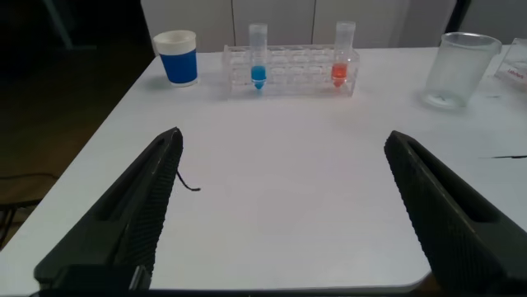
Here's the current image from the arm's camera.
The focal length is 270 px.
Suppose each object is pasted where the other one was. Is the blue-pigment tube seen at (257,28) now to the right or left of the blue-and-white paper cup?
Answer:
left
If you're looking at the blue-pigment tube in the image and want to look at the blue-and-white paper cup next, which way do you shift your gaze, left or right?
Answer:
left
